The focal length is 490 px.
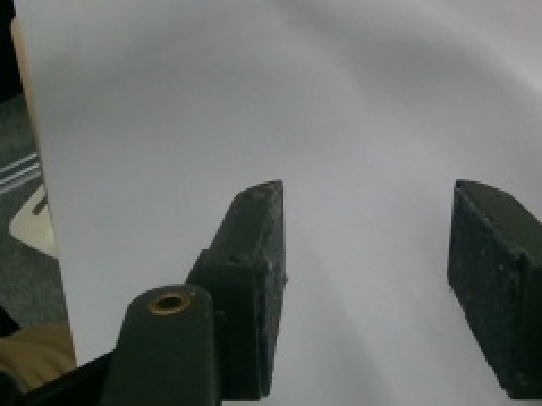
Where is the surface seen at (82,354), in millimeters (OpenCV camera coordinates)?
(-75, 62, 209)

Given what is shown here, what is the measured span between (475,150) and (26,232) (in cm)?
104.2

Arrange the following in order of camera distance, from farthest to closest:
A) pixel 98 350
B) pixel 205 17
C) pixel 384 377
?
1. pixel 205 17
2. pixel 98 350
3. pixel 384 377

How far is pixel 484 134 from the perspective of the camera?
21.4cm

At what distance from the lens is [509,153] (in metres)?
0.206

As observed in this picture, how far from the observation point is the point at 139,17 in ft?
1.108

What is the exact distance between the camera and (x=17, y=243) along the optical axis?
109.7cm

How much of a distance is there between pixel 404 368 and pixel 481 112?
12.5 cm

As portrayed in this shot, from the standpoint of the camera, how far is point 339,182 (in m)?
0.221

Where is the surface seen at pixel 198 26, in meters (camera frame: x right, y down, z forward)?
(-0.044, -0.111, 0.315)

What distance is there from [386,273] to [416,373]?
40mm

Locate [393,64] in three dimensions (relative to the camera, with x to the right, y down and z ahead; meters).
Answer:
(0.065, -0.073, 0.254)

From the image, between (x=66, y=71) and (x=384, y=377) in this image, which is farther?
(x=66, y=71)

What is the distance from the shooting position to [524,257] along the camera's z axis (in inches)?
2.79

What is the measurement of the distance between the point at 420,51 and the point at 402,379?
17.1 cm

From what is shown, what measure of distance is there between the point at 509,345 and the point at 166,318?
0.172 ft

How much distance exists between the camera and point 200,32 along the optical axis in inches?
12.24

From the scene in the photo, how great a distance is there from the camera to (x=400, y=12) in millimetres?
276

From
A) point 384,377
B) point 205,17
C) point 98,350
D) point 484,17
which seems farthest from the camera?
point 205,17

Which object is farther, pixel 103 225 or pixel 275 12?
pixel 275 12

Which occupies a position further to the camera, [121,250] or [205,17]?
[205,17]

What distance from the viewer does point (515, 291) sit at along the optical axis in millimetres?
72

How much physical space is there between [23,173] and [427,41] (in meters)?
1.169
